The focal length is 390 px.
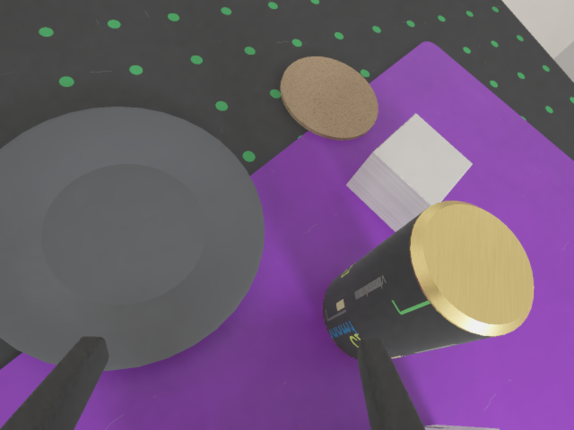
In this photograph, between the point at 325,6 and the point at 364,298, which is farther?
the point at 325,6

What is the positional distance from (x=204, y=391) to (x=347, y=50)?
0.346 metres

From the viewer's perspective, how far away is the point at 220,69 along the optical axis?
13.86 inches

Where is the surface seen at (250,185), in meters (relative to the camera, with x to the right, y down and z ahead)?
(-0.026, -0.021, 0.284)

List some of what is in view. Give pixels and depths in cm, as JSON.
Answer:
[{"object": "coaster", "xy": [329, 98], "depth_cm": 36.5}, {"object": "block", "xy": [408, 173], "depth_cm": 28.8}, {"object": "plate", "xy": [123, 235], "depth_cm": 26.0}, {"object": "can", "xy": [433, 285], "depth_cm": 16.9}]

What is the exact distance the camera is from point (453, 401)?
277 millimetres

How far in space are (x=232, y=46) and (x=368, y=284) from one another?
0.267m

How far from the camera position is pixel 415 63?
0.430 meters

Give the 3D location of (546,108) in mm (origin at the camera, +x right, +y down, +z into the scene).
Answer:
(306, -125, 463)

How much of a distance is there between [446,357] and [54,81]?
1.186ft

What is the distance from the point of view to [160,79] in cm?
32.9

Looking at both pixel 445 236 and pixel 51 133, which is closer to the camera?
pixel 445 236

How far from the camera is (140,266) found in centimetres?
25.4

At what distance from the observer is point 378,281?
20.3 centimetres

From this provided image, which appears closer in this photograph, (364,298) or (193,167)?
(364,298)

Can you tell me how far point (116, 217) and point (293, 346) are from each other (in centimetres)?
14.7

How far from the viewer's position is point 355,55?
410mm

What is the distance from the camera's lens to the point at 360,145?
1.169ft
